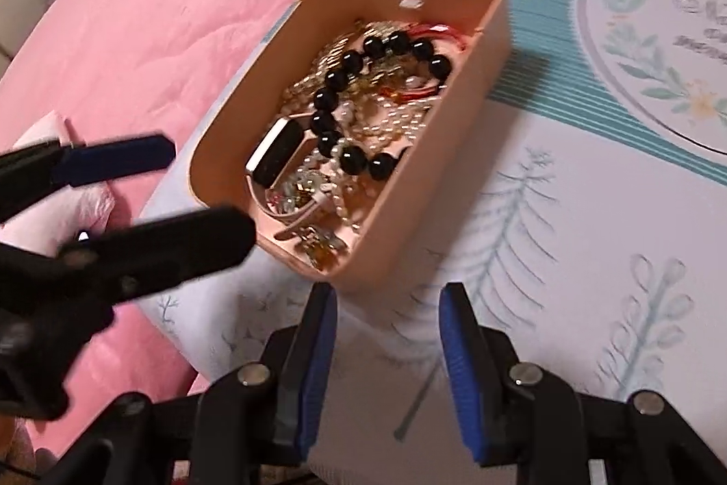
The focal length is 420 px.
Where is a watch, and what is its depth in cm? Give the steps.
Location: (280, 153)
Edge pixels: (253, 183), (297, 119)
Span in the image = √((297 - 253)² + (183 - 119)²) = 78 px
Actual span ≈ 4.5 cm
Depth = focal length × actual span / span in the image = 420 × 4.5 / 78 = 24.2 cm
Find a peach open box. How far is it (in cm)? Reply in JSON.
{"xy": [482, 77], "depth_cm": 22.0}
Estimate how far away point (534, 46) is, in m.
0.242
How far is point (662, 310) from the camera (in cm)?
15.9
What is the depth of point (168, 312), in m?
0.240
